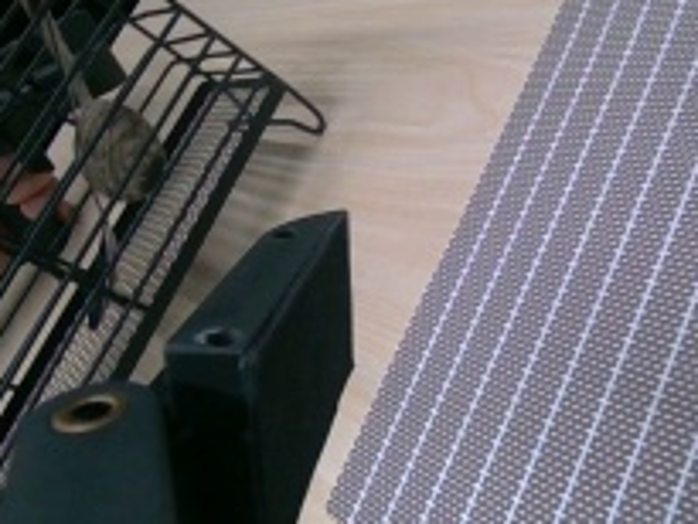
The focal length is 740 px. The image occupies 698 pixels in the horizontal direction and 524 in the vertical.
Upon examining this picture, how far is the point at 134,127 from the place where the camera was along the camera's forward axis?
0.340m

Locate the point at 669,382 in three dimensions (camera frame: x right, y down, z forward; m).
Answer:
(0.072, 0.028, 0.160)

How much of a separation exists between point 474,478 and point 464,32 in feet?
0.560

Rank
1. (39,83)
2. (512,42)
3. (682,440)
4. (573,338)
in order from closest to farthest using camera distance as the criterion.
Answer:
(682,440)
(573,338)
(512,42)
(39,83)

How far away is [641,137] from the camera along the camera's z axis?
0.636 ft

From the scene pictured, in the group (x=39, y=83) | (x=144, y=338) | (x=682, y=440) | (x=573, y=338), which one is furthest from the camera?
(x=39, y=83)

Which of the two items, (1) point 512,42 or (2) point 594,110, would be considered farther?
(1) point 512,42

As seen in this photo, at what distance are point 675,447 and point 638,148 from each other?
0.083m

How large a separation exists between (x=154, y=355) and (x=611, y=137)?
22.7 cm

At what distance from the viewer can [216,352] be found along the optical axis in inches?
2.82

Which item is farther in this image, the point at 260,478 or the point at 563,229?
the point at 563,229

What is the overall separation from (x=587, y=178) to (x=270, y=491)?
15.4 cm

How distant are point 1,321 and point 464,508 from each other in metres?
0.414

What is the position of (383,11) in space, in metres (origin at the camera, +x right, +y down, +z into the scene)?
(0.016, -0.116, 0.338)

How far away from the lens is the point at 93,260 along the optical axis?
1.364 feet

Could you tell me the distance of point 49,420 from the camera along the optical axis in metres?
0.073

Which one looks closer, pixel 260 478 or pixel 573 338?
pixel 260 478

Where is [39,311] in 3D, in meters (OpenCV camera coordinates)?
(-0.180, 0.028, 0.485)

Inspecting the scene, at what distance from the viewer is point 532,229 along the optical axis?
0.211 metres

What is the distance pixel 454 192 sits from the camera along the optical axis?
0.803 feet

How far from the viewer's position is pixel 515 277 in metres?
0.209

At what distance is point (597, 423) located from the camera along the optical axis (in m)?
0.171

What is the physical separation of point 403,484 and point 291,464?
13.5 centimetres
